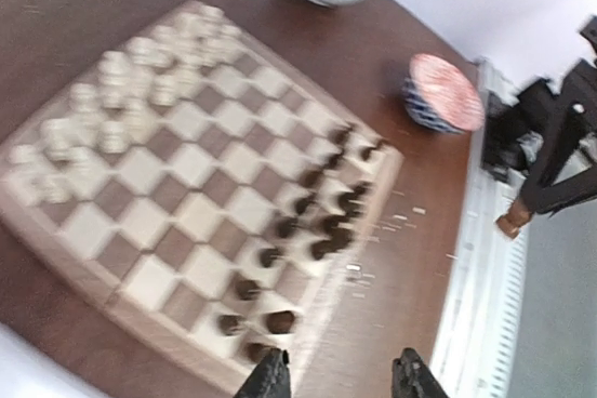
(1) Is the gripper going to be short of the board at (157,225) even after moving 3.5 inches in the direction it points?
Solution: yes
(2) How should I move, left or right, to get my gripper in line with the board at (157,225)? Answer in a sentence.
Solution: From the hand's current position, the board at (157,225) is to the left.
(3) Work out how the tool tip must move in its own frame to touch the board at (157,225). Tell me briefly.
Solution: Go 5.2 inches left, 1.7 inches down and 5.5 inches forward.
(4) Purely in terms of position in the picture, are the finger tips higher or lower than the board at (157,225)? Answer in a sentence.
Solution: In the picture, the finger tips appear lower than the board at (157,225).
